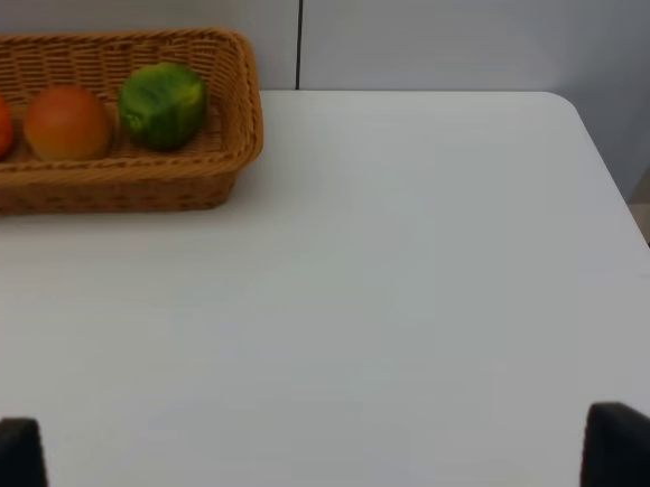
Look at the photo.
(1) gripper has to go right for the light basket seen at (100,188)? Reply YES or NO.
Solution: NO
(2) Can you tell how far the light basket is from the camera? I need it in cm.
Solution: 49.4
